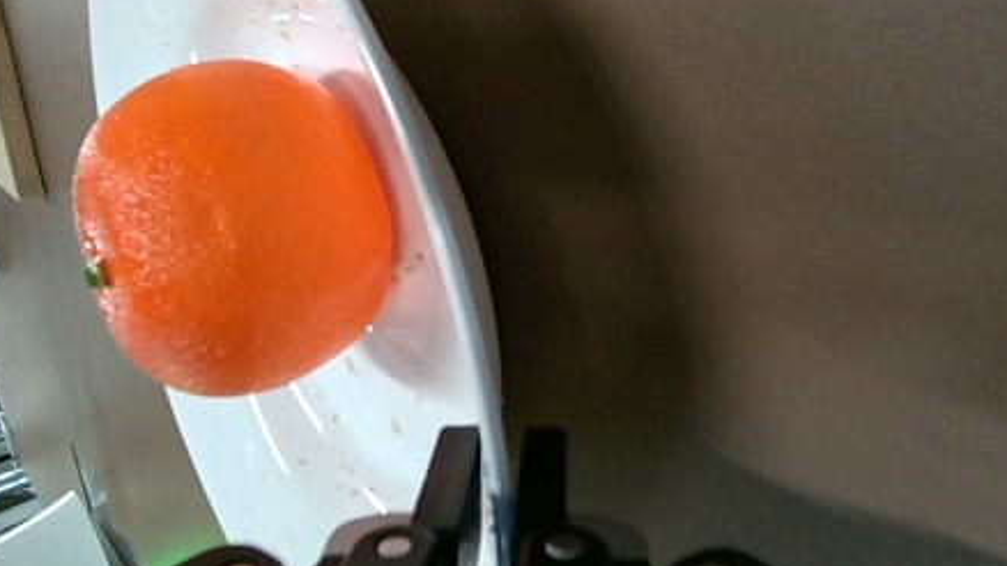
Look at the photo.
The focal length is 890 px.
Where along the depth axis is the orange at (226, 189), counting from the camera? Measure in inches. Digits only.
6.5
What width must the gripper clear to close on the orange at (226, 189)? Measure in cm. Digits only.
6.0
